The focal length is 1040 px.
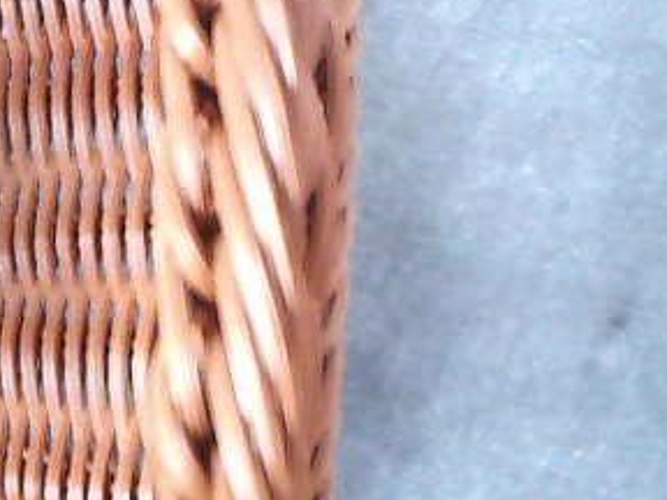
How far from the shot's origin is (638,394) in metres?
0.209

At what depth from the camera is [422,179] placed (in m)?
0.238

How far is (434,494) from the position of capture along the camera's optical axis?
219 mm

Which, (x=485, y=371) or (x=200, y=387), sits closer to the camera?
(x=200, y=387)

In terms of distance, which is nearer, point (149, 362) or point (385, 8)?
point (149, 362)

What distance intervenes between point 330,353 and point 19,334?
0.084 metres

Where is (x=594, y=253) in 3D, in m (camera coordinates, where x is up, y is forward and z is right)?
(-0.001, 0.219, 0.053)

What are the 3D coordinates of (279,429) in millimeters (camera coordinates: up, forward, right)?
(-17, 95, -5)

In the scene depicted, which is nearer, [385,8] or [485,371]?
[485,371]

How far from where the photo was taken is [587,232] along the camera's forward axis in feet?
0.725

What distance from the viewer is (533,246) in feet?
0.736

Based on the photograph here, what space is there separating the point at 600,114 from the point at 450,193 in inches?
1.35

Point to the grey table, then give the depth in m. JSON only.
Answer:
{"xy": [635, 262], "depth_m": 0.216}

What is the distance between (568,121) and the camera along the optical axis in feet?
0.749

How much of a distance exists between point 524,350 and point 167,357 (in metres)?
0.135

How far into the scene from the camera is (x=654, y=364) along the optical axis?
20.9 centimetres

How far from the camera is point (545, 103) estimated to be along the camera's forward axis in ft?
0.759

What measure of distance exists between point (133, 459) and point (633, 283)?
0.353 feet
